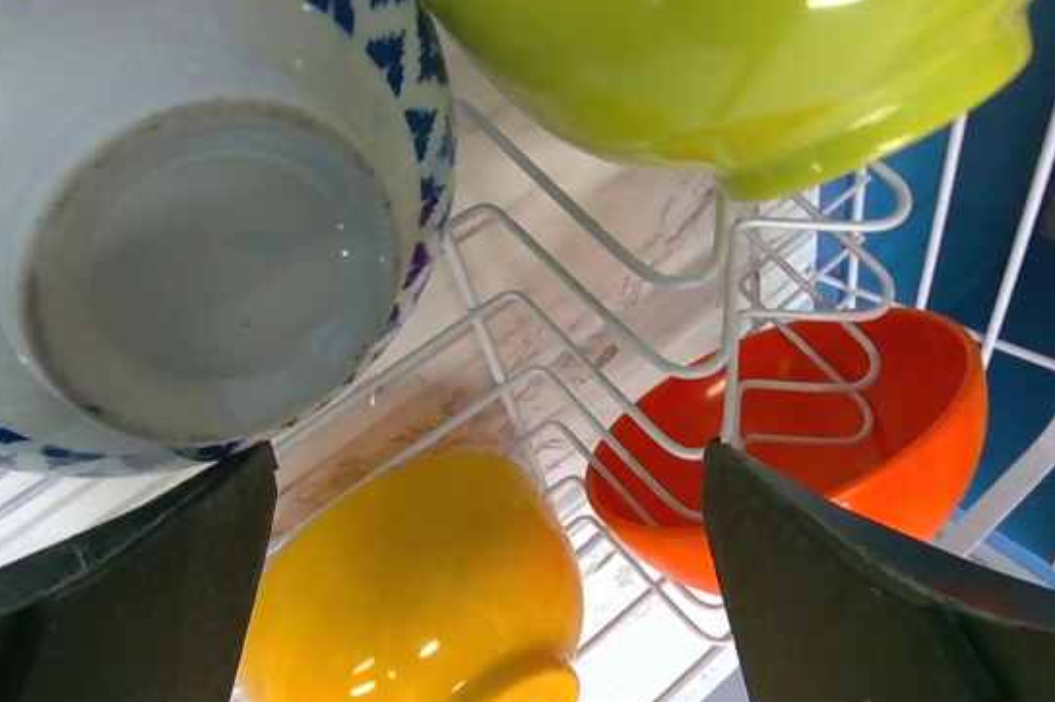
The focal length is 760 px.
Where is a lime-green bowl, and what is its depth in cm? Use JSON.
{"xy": [772, 39], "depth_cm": 10.0}
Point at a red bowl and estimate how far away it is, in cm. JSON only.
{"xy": [900, 476], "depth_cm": 16.8}
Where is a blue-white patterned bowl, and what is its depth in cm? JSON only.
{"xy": [169, 142], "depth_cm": 8.4}
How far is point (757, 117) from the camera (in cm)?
11.1
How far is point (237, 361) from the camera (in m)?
0.103
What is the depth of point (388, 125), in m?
0.105
